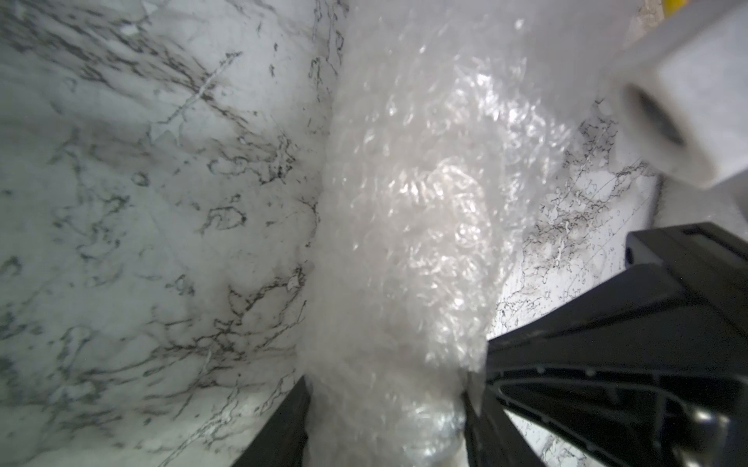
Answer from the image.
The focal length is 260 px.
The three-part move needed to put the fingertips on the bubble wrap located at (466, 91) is 2 cm right, 9 cm up and 1 cm forward.
